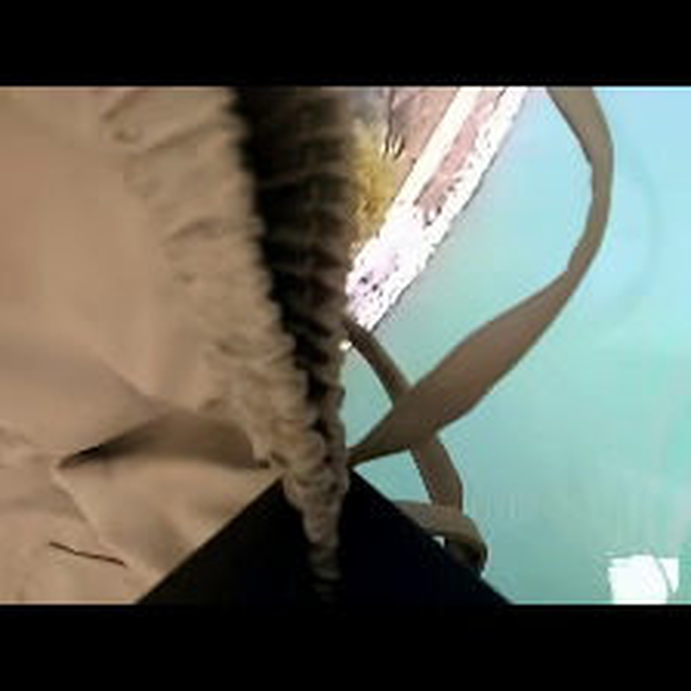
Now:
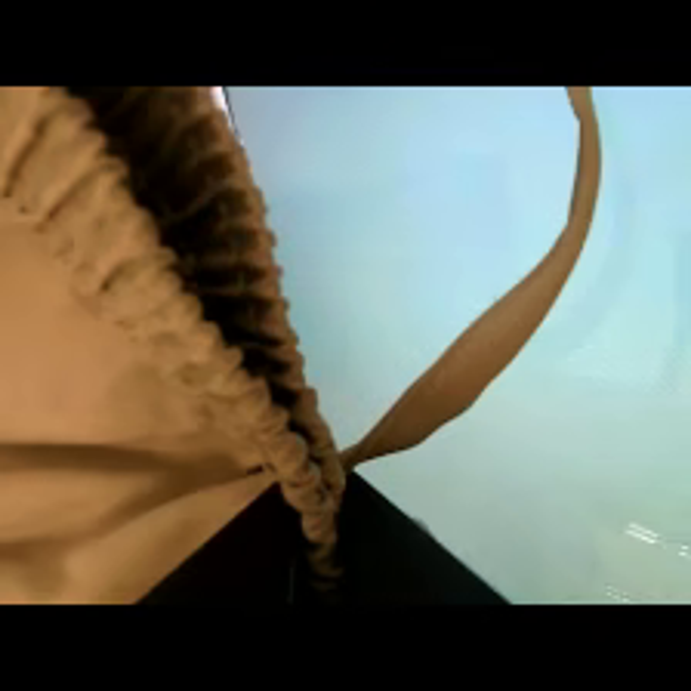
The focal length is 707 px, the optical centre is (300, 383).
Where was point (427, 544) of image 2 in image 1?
on the gripper
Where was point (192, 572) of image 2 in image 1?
on the gripper
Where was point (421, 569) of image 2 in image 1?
on the gripper
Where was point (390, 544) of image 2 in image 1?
on the gripper
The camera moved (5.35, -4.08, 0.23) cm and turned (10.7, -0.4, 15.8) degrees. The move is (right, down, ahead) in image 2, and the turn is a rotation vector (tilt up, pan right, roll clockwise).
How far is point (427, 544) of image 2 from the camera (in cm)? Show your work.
Match in image 1: it moves with the camera, so can't triangulate
Depth ≈ 11.9 cm
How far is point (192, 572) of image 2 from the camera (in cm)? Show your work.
Match in image 1: it moves with the camera, so can't triangulate
Depth ≈ 11.0 cm
